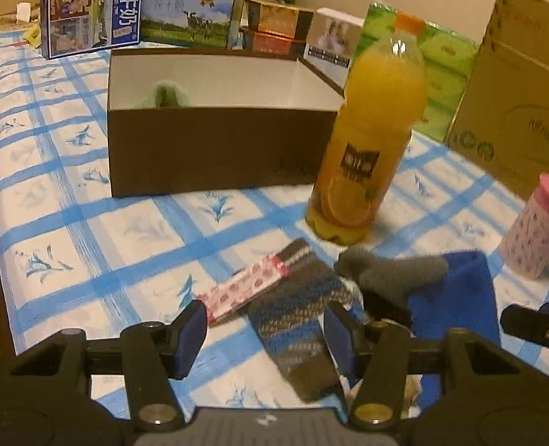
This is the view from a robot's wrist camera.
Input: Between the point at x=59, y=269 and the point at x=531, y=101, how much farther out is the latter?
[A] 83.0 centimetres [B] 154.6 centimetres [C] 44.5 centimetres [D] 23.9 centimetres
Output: D
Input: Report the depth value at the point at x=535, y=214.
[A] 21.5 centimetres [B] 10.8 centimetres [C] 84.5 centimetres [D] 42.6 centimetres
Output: D
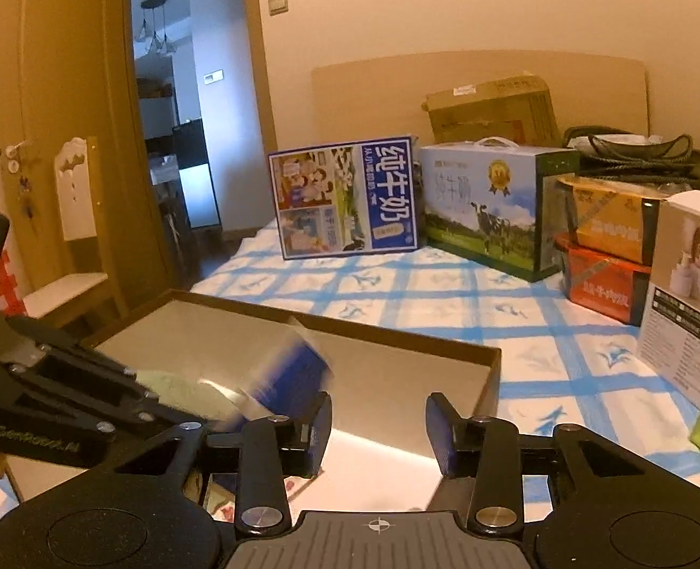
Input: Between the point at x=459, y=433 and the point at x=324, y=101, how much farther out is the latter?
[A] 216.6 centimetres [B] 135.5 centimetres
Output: B
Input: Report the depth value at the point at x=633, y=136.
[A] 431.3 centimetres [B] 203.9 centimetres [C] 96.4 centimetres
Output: C
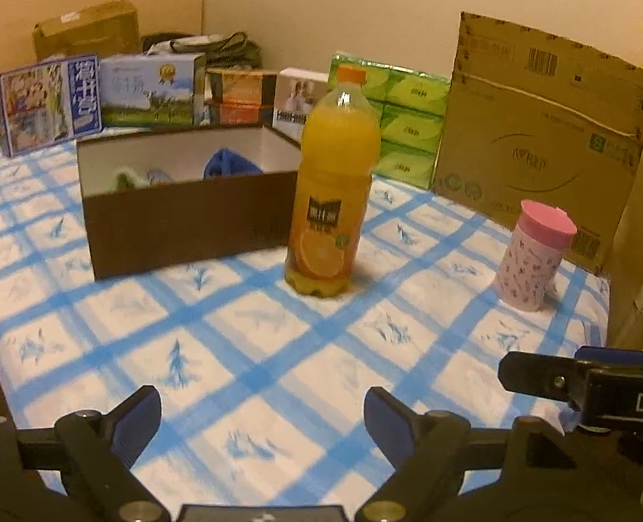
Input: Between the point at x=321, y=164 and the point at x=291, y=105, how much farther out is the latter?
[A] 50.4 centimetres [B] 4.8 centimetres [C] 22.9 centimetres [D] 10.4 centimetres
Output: A
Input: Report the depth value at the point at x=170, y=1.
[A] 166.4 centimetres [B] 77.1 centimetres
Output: A
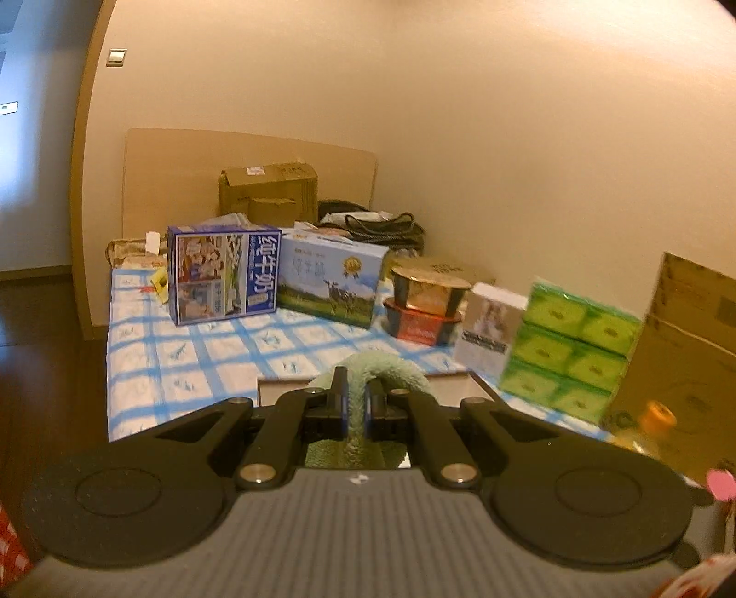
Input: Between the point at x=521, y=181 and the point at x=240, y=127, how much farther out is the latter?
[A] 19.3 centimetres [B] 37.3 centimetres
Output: A
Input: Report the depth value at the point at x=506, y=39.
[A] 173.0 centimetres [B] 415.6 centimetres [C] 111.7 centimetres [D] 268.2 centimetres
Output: C
